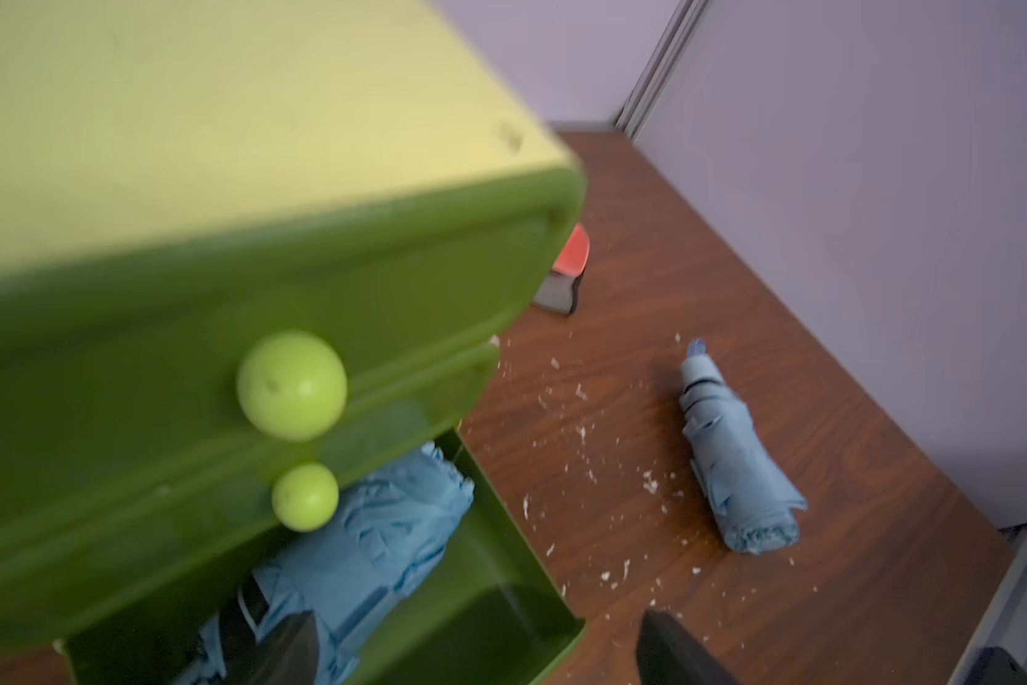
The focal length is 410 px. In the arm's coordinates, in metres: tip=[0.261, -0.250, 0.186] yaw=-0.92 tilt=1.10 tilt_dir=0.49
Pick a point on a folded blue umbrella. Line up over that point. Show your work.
Folded blue umbrella: at (377, 549)
Spot straight below the gripper: (381, 665)
Error right in the picture ≈ -0.014 m
Error up in the picture ≈ 0.040 m
Picture right, in the arm's axes = (cos(yaw), sin(yaw)) = (cos(-0.92), sin(-0.92)) = (0.606, -0.796)
Picture up, in the arm's axes = (-sin(yaw), cos(yaw)) = (0.796, 0.606)
Move = error right * picture right + error up * picture up = -0.014 * (0.606, -0.796) + 0.040 * (0.796, 0.606) = (0.023, 0.035) m
Target = tip + move = (0.261, -0.250) + (0.023, 0.035) = (0.284, -0.215) m
Length of the move = sqrt(0.023^2 + 0.035^2) = 0.042 m
Lined up before the move (within 0.02 m)? 0.042 >= 0.02, so no
